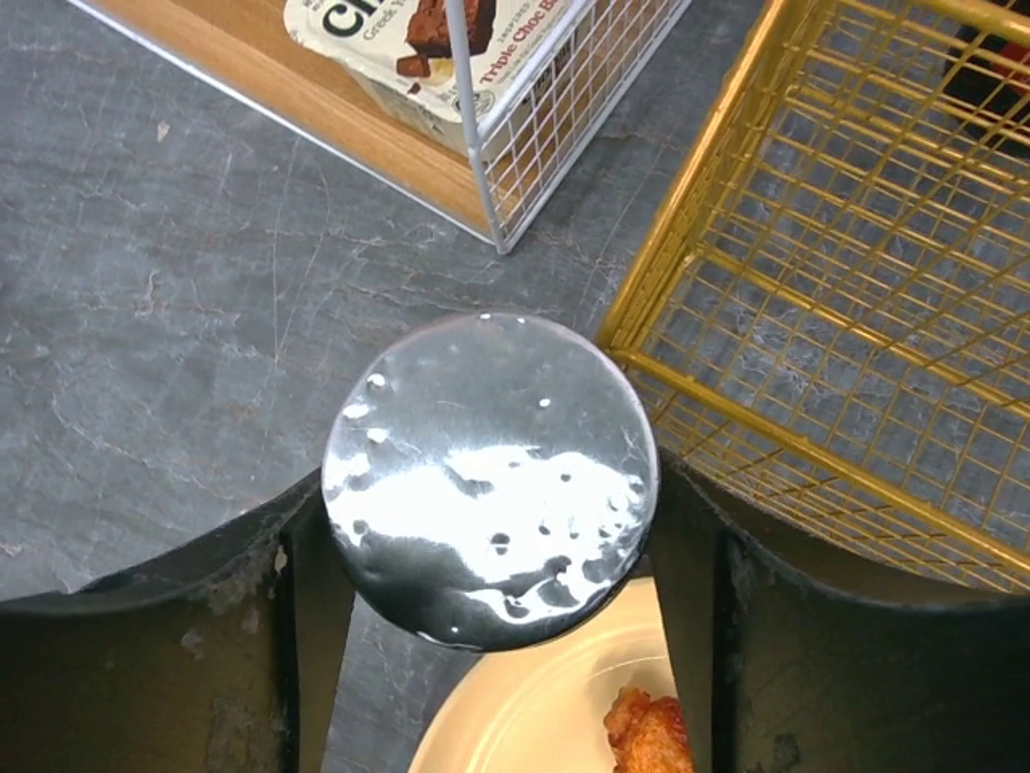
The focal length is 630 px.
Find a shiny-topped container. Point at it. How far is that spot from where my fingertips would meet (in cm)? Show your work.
Where the fingertips would meet: pixel (502, 464), depth ≈ 14.9 cm
Shiny-topped container: pixel (491, 466), depth ≈ 10.1 cm
Ahead = object depth − fingertip depth = 10.1 − 14.9 = -4.8 cm
Right of the fingertips ≈ -0.1 cm
Down from the fingertips ≈ -0.6 cm
Total distance = √(ahead² + right² + down²) = √((-4.8)² + (-0.1)² + (-0.6)²) = 4.8 cm
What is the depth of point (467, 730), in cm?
21.3
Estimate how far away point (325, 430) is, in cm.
26.3
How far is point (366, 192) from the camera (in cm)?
28.7
